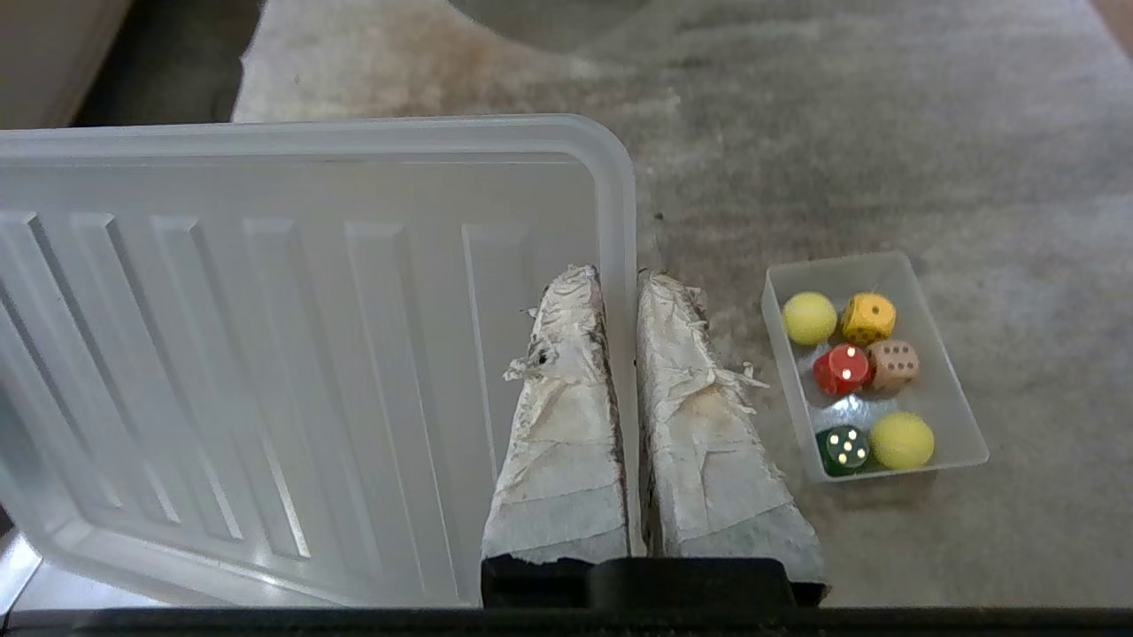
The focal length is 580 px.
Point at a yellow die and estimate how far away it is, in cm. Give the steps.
Location: (867, 318)
Edge pixels: (860, 345), (878, 293)
Size in pixels = sqrt((878 - 860)**2 + (345 - 293)**2) = 55 px
Actual size ~ 6.9 cm
Depth = focal length * actual size / size in pixels = 580 * 6.9 / 55 = 72.8 cm
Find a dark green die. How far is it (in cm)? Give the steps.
Location: (843, 448)
Edge pixels: (838, 426), (852, 473)
Size in pixels = sqrt((852 - 838)**2 + (473 - 426)**2) = 49 px
Actual size ~ 5.3 cm
Depth = focal length * actual size / size in pixels = 580 * 5.3 / 49 = 62.7 cm
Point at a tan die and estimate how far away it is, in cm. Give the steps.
Location: (892, 366)
Edge pixels: (891, 338), (896, 388)
Size in pixels = sqrt((896 - 891)**2 + (388 - 338)**2) = 50 px
Actual size ~ 5.9 cm
Depth = focal length * actual size / size in pixels = 580 * 5.9 / 50 = 68.4 cm
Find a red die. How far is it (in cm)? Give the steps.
Location: (841, 370)
Edge pixels: (820, 386), (866, 355)
Size in pixels = sqrt((866 - 820)**2 + (386 - 355)**2) = 55 px
Actual size ~ 6.5 cm
Depth = focal length * actual size / size in pixels = 580 * 6.5 / 55 = 68.5 cm
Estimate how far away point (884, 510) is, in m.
0.664
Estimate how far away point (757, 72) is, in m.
0.978
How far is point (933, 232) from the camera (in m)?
0.820
